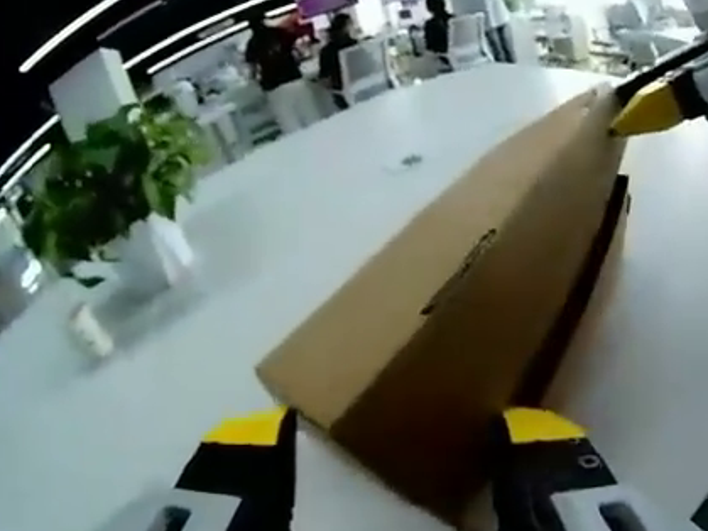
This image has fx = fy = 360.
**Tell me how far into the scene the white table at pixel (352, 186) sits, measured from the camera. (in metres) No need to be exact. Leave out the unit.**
0.59

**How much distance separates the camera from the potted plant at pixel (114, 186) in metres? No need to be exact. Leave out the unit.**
0.42

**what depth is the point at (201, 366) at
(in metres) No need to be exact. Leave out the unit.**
0.37

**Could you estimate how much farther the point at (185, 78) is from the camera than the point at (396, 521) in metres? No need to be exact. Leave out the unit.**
4.91

